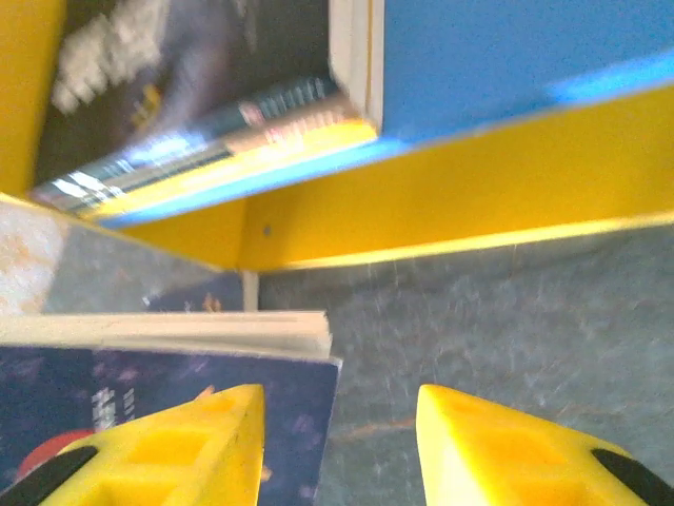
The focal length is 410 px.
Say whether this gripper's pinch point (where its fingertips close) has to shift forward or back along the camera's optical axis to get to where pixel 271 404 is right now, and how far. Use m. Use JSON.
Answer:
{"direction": "forward", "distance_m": 0.041}

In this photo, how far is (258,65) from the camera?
6.06 inches

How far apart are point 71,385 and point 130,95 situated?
0.463 feet

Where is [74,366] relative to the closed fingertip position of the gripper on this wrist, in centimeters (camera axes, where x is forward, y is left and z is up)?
(3.0, 8.1, 0.0)

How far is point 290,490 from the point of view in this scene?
0.142 meters

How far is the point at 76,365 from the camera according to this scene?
12.3 cm

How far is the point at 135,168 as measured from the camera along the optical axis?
0.643 feet

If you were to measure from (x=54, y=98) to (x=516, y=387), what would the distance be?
0.325 m

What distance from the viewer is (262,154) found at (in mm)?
179

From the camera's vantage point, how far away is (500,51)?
147mm

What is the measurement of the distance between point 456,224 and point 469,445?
227mm

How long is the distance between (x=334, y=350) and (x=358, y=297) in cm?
4.4

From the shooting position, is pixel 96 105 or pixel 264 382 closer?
pixel 264 382

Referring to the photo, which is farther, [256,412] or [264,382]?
[264,382]

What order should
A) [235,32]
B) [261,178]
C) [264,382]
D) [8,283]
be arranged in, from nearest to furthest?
[264,382], [235,32], [261,178], [8,283]

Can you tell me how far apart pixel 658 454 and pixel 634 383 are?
3.3 centimetres

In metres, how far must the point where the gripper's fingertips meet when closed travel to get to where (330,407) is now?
0.046

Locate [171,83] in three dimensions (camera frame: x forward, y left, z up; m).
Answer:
(0.182, 0.076, 0.074)

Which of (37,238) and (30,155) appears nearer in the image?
(30,155)

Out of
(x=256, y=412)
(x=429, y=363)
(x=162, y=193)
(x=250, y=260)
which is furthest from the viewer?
(x=250, y=260)

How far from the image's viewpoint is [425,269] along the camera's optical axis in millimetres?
291

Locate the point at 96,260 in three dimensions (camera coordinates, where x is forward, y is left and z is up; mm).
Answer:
(532, 319, -15)

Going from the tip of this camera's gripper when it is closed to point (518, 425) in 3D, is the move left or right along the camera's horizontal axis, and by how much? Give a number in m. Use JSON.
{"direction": "right", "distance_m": 0.030}

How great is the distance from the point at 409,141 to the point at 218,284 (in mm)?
254

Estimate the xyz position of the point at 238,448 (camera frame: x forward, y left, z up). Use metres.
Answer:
(0.070, 0.018, -0.034)

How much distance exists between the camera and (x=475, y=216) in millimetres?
273

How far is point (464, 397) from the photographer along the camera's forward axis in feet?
0.272
